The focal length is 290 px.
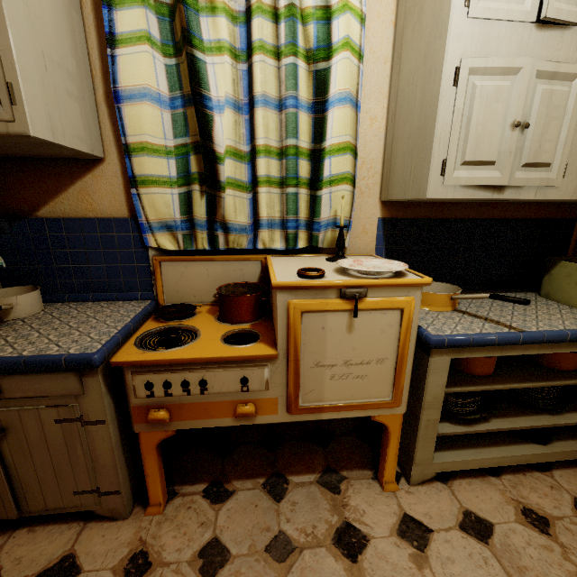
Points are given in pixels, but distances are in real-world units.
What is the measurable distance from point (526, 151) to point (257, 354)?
1.35m

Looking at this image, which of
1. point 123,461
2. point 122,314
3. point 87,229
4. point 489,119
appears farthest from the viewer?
point 87,229

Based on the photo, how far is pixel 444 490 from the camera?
55.1 inches

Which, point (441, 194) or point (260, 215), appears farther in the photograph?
point (260, 215)

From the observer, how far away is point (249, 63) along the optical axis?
4.44 feet

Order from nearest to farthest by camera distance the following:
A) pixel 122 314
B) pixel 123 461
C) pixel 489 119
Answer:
pixel 489 119 → pixel 123 461 → pixel 122 314

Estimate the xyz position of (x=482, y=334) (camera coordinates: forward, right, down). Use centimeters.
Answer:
(120, 81, 19)

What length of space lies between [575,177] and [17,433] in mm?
2475

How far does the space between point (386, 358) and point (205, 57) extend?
5.04 feet

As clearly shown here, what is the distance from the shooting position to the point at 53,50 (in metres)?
1.08

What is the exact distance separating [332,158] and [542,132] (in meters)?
0.85

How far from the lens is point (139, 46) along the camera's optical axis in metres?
1.27

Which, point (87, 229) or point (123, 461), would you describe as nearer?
point (123, 461)

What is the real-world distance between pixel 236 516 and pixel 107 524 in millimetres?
551

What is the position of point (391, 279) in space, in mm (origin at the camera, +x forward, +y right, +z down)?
(1102, 394, -36)

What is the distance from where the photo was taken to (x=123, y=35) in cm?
126

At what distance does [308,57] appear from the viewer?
139 centimetres

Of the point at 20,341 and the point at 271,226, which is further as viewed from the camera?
the point at 271,226

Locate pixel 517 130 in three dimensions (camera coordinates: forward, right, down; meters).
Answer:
(1.12, 0.89, -0.61)

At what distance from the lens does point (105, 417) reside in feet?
3.67

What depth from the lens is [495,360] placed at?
1435 mm

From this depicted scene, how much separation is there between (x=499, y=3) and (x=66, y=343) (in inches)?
79.7

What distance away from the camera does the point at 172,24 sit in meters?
1.31
